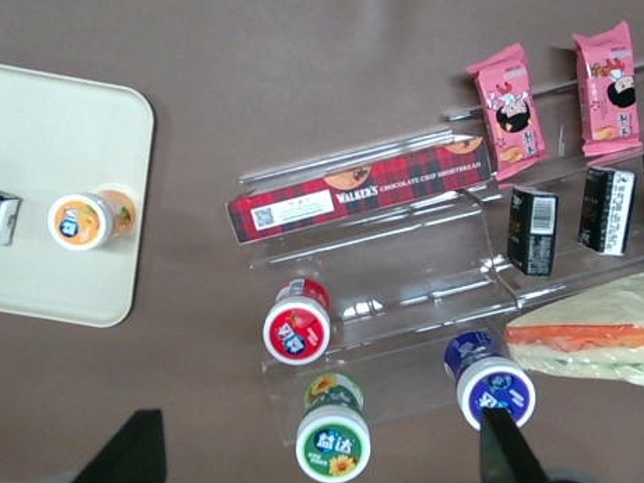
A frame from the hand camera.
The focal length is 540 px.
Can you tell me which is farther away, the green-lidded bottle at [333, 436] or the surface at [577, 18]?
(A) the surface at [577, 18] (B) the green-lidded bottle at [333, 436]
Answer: A
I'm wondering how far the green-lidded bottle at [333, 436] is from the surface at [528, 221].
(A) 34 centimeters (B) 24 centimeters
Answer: B
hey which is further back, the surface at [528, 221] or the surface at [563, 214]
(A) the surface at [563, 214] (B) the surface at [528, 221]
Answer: A
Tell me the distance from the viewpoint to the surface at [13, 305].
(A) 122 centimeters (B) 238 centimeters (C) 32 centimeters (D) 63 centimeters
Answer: D
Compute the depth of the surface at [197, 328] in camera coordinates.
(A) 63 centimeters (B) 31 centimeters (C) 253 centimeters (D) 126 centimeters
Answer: A
